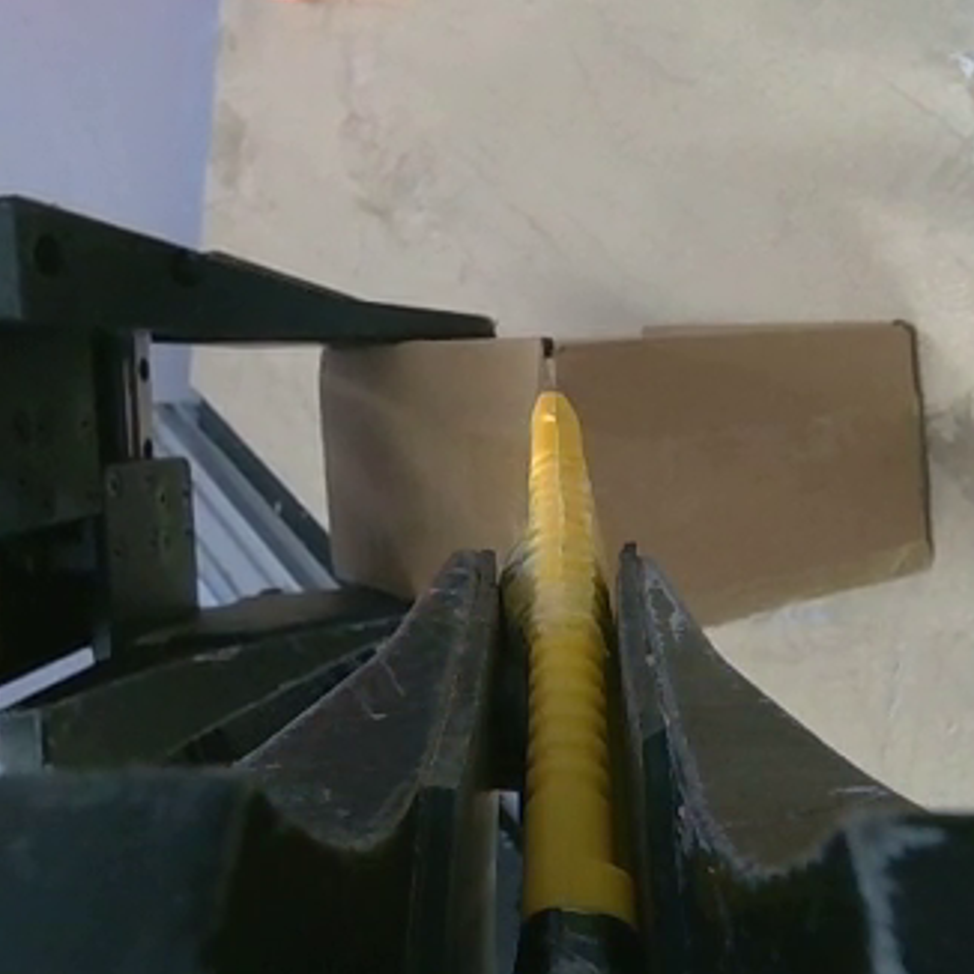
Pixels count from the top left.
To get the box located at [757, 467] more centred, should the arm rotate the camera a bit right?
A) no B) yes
B
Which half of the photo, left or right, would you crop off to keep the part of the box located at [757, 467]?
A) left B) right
A
